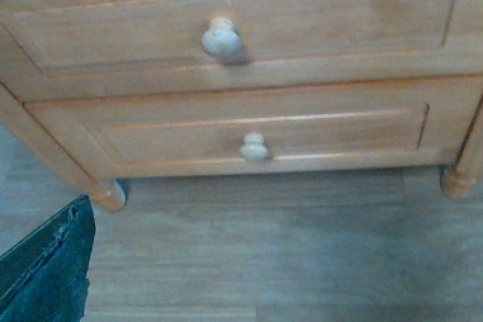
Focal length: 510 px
Getting the round knob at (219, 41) to the drawer at (389, 123) means moving it which way on screen, right or left? -> right
If the gripper travels 70 cm the way it's pointing, do its fingertips stop short of the point level with the drawer at (389, 123)? -> no
Tell me whether the round knob needs to go down or up in the image to reach the drawer at (389, 123). -> down
